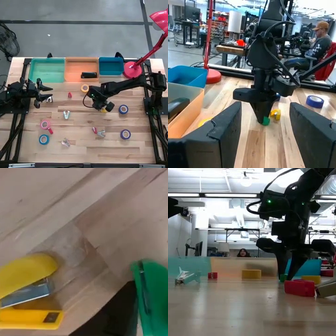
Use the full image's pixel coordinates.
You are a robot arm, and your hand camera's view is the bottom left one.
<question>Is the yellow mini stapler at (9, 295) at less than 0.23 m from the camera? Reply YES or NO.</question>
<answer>YES</answer>
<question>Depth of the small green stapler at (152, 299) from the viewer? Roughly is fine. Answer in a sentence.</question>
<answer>The depth is 0.09 m.</answer>
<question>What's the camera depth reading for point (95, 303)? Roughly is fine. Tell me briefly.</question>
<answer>Roughly 0.11 m.</answer>
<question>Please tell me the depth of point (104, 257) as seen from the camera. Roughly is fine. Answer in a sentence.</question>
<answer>I'd estimate 0.11 m.</answer>
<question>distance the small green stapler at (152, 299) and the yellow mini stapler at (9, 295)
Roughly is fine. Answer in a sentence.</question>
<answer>I'd say 0.06 m.</answer>
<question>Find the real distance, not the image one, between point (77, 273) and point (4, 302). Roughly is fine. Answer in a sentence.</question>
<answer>The distance is about 0.03 m.</answer>
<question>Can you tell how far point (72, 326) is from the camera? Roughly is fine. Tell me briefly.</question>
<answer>Roughly 0.11 m from the viewpoint.</answer>
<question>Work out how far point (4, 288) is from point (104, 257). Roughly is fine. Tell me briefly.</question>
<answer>Looks like 0.04 m.</answer>
